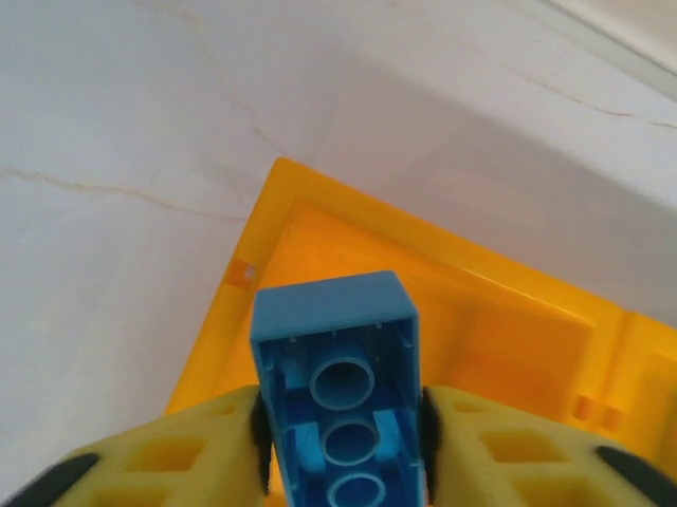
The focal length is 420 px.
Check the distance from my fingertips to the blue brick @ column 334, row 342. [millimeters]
Approximately 19 millimeters.
